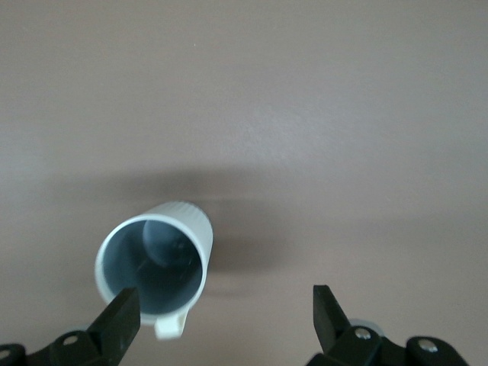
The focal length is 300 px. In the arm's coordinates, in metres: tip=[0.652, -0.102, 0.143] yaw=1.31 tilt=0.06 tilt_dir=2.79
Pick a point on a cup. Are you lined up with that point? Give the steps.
Cup: pixel (156, 253)
Going straight down, the gripper lands at: (233, 231)
Offset right in the image ≈ -0.082 m
Offset up in the image ≈ -0.023 m
Image right, in the arm's axes = (cos(yaw), sin(yaw)) = (cos(1.31), sin(1.31)) = (0.258, 0.966)
Image up, in the arm's axes = (-sin(yaw), cos(yaw)) = (-0.966, 0.258)
Move = offset right * image right + offset up * image up = -0.082 * (0.258, 0.966) + (-0.023) * (-0.966, 0.258) = (0.001, -0.085) m
Goal = tip + move = (0.652, -0.102) + (0.001, -0.085) = (0.653, -0.187) m
Length of the move = sqrt(0.001^2 + (-0.085)^2) = 0.085 m
Lined up (within 0.02 m)? 0.085 >= 0.02, so no
